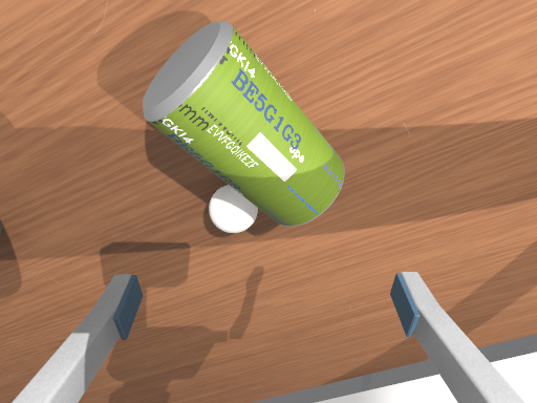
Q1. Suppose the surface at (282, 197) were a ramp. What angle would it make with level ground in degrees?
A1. 4

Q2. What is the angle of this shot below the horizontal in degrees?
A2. 44

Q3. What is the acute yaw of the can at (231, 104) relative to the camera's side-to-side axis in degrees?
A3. 52

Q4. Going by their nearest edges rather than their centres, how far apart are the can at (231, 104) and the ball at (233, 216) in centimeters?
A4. 1

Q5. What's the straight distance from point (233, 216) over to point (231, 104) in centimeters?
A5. 11

